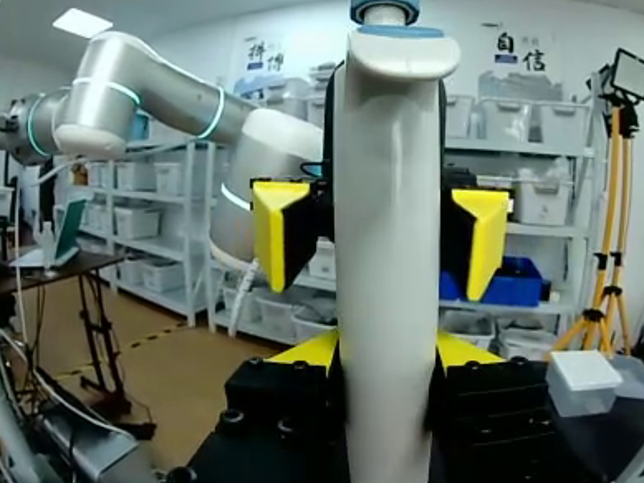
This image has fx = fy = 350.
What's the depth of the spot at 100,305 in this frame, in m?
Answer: 1.33
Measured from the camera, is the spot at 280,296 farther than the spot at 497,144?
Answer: yes
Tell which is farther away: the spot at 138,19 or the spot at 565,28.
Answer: spot at 138,19
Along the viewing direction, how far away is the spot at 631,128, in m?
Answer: 1.22
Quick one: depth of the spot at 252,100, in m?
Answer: 2.63
